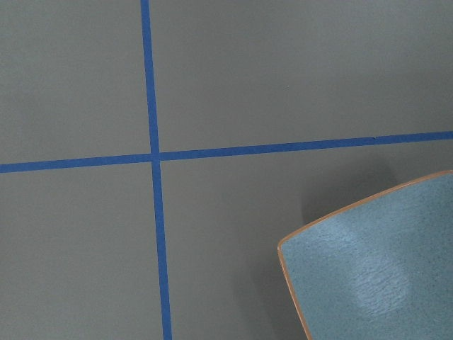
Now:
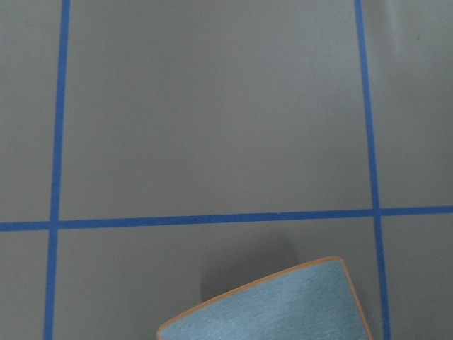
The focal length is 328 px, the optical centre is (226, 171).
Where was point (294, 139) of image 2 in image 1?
[387, 60]
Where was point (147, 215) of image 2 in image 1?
[244, 144]
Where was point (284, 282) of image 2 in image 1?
[396, 197]
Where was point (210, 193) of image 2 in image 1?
[304, 119]
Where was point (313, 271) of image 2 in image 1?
[426, 186]
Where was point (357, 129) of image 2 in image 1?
out of view
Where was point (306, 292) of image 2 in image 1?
[419, 207]
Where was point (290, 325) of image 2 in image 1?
[403, 240]
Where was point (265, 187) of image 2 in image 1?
[359, 111]
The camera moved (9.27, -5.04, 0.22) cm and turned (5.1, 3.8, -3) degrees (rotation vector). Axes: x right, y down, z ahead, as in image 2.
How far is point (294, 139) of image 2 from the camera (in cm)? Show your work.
Same point in image 1: (387, 60)
Lens distortion: small
Without the rotation = (387, 60) rotated by (-5.1, -3.8, 3) degrees = (362, 102)
Parallax in x = 362 - 294 = 68 px
Pixels from centre = 362 - 226 = 136 px
Depth = (focal length * move right - pixels from centre * move ahead) / parallax = (328 * 9.27 - 136 * 0.22) / 68 = (3040.56 - 29.92) / 68 = 3010.64 / 68 = 44.3 cm
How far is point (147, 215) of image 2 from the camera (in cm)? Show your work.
Same point in image 1: (244, 144)
Lens distortion: small
Without the rotation = (244, 144) rotated by (-5.1, -3.8, 3) degrees = (223, 174)
Parallax in x = 223 - 147 = 76 px
Pixels from centre = 223 - 226 = -3 px
Depth = (focal length * move right - pixels from centre * move ahead) / parallax = (328 * 9.27 - (-3) * 0.22) / 76 = (3040.56 - (-0.66)) / 76 = 3041.22 / 76 = 40.0 cm
